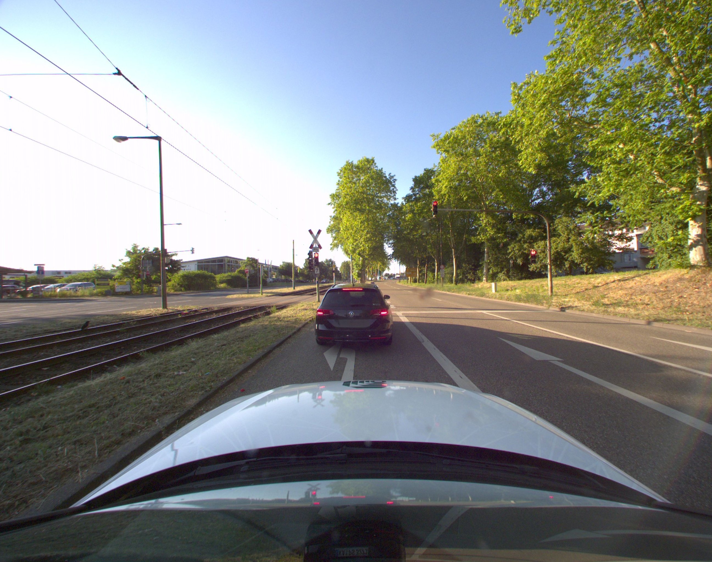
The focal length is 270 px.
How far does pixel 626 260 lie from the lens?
2064 inches

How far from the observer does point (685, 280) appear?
37.0 ft

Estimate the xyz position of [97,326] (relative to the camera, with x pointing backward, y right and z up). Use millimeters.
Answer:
(-10269, -10141, -1805)

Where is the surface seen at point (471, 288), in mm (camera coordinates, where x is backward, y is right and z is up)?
(-25789, 10707, -858)

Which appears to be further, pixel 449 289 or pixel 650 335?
pixel 449 289

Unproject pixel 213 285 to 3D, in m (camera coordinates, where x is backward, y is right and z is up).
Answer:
(-53.56, -29.58, -1.21)

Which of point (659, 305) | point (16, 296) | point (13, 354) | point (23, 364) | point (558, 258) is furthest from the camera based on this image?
point (16, 296)

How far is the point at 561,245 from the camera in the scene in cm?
2512

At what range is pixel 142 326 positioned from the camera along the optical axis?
9851 millimetres

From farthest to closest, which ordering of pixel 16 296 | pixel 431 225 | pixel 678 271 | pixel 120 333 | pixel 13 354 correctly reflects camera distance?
1. pixel 431 225
2. pixel 16 296
3. pixel 678 271
4. pixel 120 333
5. pixel 13 354

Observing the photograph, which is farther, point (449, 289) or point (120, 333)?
point (449, 289)

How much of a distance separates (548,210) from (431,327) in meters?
28.8

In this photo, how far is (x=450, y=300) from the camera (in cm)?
1860

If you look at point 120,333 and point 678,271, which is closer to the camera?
point 120,333

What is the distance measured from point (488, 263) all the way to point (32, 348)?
1596 inches

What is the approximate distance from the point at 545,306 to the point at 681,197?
7205 mm

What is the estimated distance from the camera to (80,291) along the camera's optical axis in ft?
115

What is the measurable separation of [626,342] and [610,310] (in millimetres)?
5830

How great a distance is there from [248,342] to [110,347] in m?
3.81

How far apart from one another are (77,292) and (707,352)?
2105 inches

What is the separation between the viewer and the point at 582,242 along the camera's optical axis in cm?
2504

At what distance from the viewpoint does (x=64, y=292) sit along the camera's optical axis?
3091cm

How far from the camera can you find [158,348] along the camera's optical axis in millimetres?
6264
